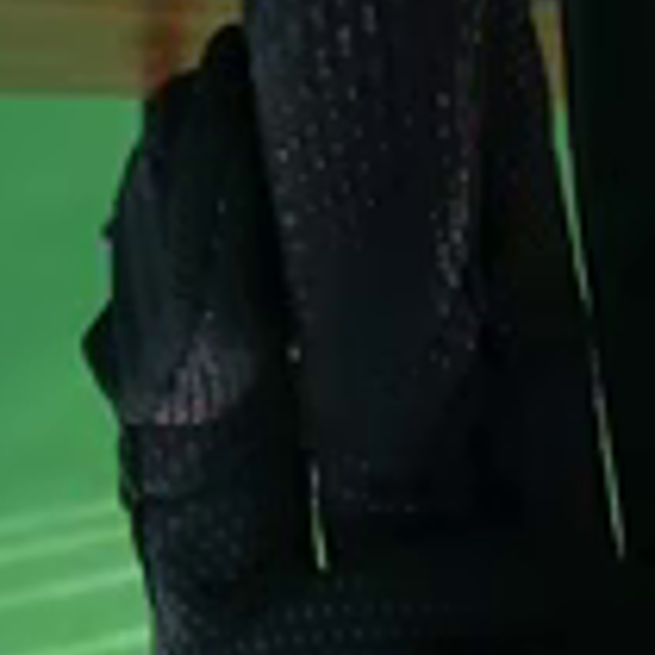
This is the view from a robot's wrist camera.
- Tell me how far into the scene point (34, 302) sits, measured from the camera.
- ~120 cm.
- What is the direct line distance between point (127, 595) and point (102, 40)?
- ~96 cm.
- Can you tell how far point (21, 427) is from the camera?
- ~120 cm.
